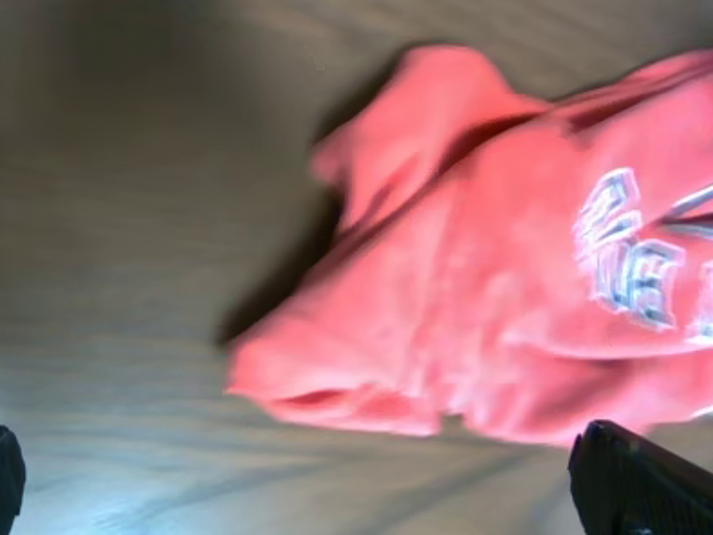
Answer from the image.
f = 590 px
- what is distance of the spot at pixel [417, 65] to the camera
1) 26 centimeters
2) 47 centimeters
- 1)
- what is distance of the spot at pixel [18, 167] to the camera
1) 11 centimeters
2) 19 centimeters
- 2)
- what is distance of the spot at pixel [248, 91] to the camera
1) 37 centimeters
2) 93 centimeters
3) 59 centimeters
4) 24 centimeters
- 4)
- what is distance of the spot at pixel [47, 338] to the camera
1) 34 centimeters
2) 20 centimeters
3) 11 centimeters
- 2)
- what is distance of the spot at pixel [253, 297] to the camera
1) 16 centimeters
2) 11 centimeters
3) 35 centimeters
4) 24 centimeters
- 4)
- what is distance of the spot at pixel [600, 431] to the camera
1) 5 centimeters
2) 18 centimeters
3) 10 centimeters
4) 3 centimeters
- 3)
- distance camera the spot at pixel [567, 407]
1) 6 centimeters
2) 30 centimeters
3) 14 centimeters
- 2)
